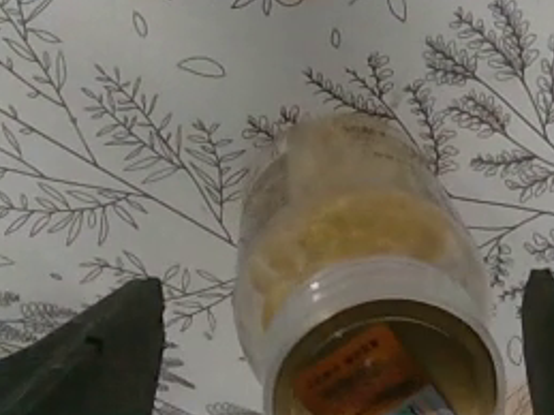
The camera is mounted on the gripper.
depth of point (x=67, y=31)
roughly 20.7 centimeters
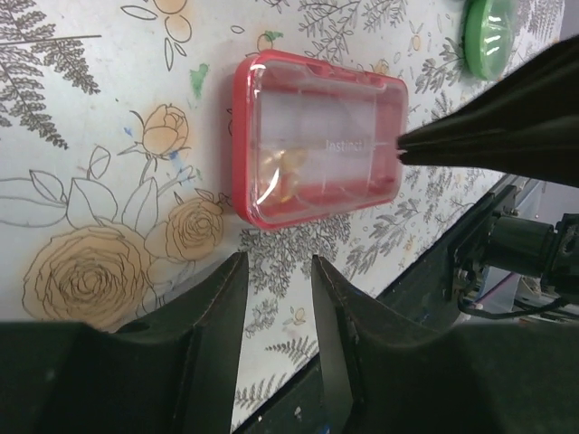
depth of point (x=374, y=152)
roughly 20.0 centimeters
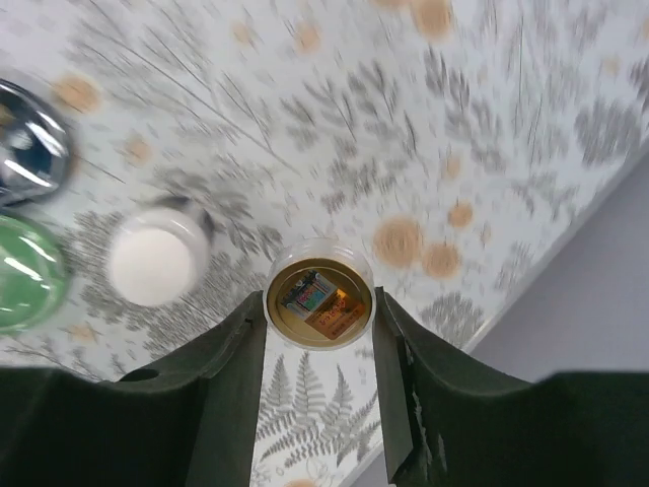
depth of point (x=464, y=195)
roughly 30.8 centimeters
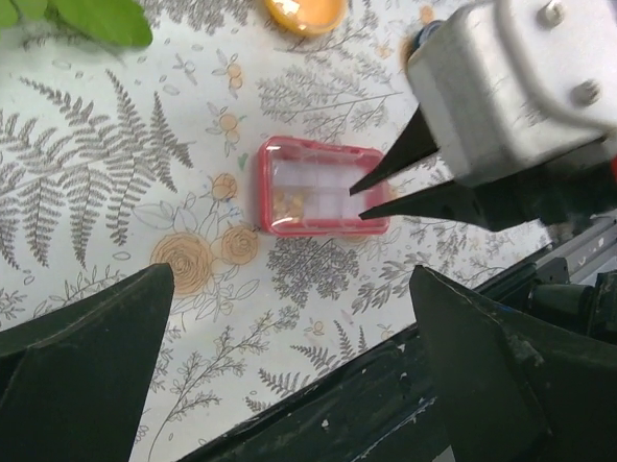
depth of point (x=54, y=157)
roughly 21.0 centimeters
